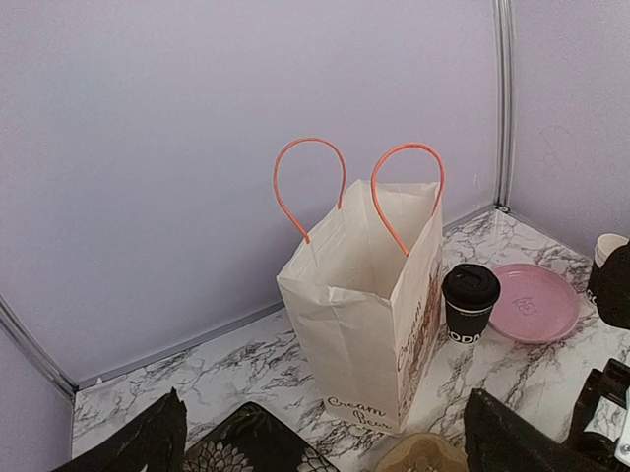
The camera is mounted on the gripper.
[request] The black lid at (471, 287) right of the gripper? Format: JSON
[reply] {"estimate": true}
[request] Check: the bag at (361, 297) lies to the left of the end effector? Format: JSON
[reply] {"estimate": false}
